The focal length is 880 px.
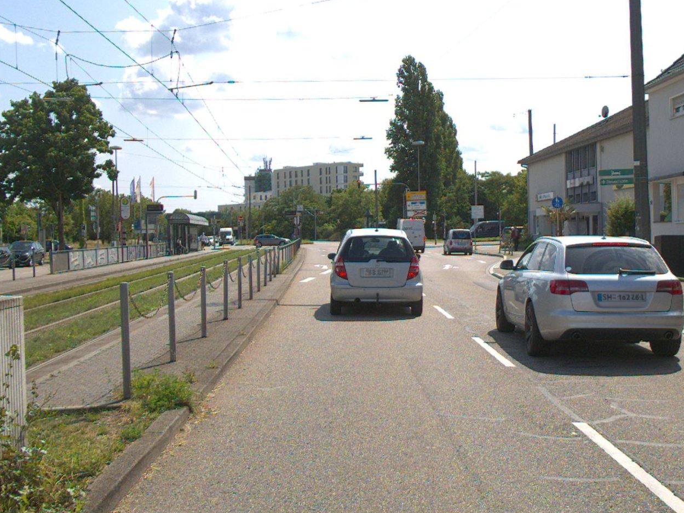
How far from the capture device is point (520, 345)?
12208mm

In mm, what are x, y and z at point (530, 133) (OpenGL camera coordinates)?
(16761, 10382, -77827)

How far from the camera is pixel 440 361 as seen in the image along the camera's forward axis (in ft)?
34.3

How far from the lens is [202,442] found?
640 cm

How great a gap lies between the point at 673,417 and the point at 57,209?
70.5m

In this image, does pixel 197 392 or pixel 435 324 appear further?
pixel 435 324

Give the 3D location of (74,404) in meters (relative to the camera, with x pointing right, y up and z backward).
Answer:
(-2.19, -1.15, -7.38)

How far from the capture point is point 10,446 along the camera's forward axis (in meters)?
4.67

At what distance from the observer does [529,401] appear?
8.08 metres

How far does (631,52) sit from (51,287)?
18889 millimetres

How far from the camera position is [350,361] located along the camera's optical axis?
10.4 meters

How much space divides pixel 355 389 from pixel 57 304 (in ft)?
45.8

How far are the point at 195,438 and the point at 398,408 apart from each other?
1973mm

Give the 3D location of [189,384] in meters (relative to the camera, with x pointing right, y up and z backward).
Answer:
(-1.30, -1.04, -7.65)

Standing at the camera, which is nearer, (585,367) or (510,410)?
(510,410)

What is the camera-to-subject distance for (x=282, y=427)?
6986 millimetres

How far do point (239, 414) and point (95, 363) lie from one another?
2.98 metres

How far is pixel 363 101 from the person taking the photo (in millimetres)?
50827

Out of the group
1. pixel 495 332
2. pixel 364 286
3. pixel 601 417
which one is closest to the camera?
pixel 601 417

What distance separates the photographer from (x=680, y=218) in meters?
32.0

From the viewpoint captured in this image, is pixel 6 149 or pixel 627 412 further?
pixel 6 149

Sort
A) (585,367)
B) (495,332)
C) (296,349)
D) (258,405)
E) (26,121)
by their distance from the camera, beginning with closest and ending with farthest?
(258,405) → (585,367) → (296,349) → (495,332) → (26,121)

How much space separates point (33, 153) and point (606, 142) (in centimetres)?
4266
